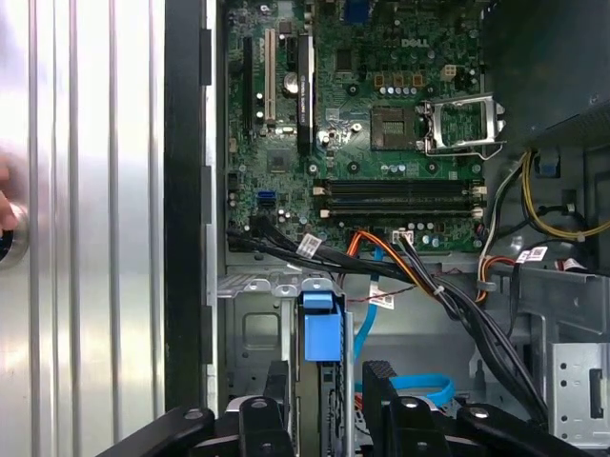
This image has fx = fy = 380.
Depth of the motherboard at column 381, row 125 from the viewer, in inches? 14.1 in
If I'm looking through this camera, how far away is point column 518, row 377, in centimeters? 25.6 cm
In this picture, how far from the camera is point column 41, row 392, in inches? 14.6 in
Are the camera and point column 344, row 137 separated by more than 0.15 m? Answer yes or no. yes
